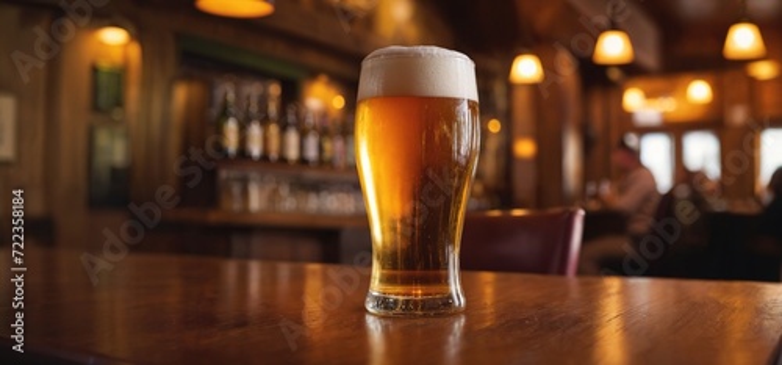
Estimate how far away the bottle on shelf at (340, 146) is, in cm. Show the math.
Opposite edges: (339, 119), (339, 168)
True span: about 38.4 cm
Apparent span = 168 - 119 = 49 px
Focal length: about 710 px
Distance = focal length * true span / apparent span = 710 * 38.4 / 49 = 556.4 cm
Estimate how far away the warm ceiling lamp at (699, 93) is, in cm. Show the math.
Opposite edges: (686, 91), (712, 91)
True span: about 32.2 cm
Apparent span = 712 - 686 = 26 px
Distance = focal length * true span / apparent span = 710 * 32.2 / 26 = 879.3 cm
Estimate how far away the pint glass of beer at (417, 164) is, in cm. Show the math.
Opposite edges: (417, 46), (417, 314)
True span: about 26.2 cm
Apparent span = 314 - 46 = 268 px
Distance = focal length * true span / apparent span = 710 * 26.2 / 268 = 69.4 cm
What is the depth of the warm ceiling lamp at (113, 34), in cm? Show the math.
Opposite edges: (96, 35), (130, 35)
True span: about 20.1 cm
Apparent span = 130 - 96 = 34 px
Distance = focal length * true span / apparent span = 710 * 20.1 / 34 = 419.7 cm
